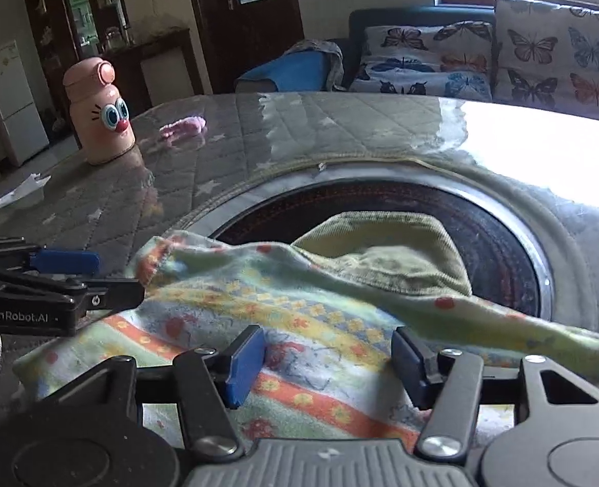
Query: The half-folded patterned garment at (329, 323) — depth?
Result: around 170 millimeters
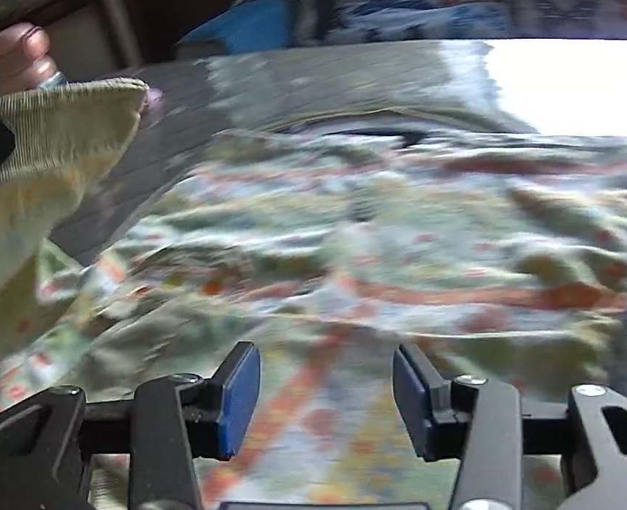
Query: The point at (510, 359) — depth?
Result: around 206 millimeters
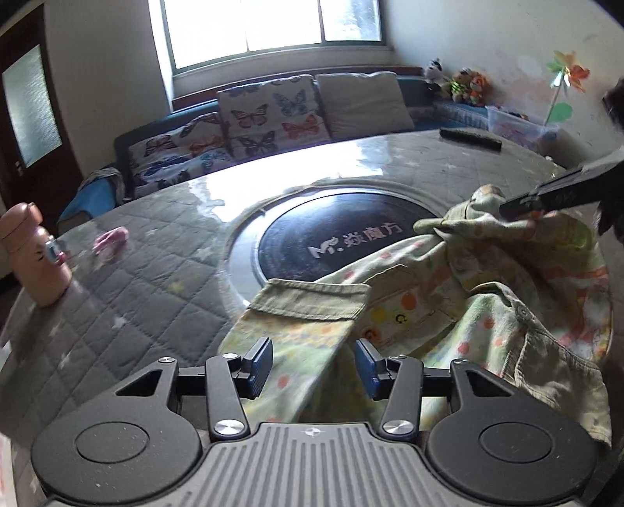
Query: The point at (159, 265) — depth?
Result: around 329 millimeters
